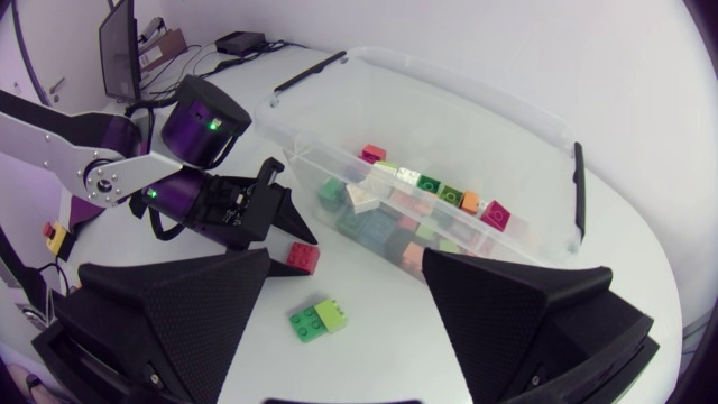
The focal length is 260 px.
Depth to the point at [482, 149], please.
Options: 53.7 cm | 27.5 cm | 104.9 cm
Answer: 27.5 cm
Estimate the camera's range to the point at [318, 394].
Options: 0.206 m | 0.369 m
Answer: 0.206 m
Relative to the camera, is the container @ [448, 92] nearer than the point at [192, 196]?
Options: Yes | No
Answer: No
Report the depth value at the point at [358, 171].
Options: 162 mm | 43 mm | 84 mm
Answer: 162 mm
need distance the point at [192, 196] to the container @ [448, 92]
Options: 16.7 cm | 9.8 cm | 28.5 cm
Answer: 28.5 cm
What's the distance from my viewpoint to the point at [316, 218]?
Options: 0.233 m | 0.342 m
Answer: 0.342 m
